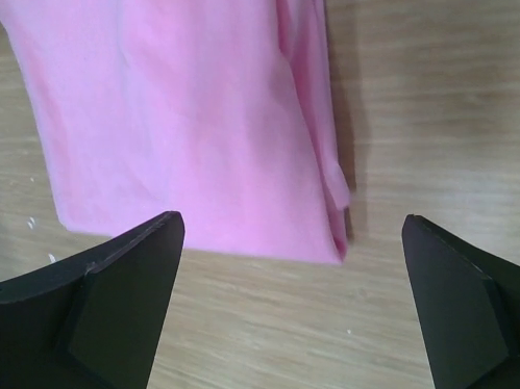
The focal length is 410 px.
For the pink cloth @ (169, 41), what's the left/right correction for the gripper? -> It's 60 millimeters to the left.
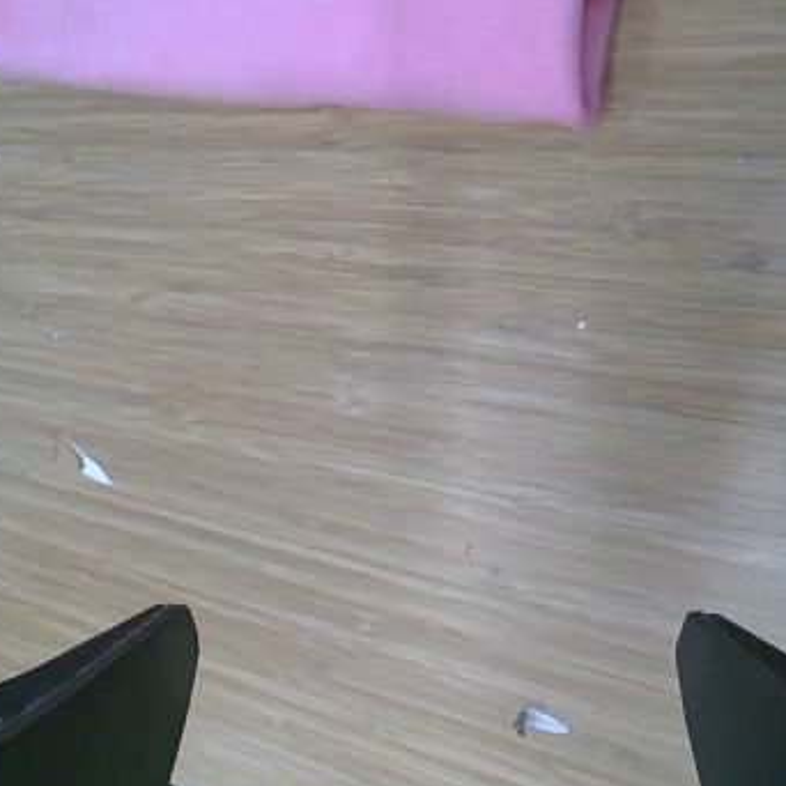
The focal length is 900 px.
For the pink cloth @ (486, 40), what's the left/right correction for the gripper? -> It's 13 millimeters to the right.
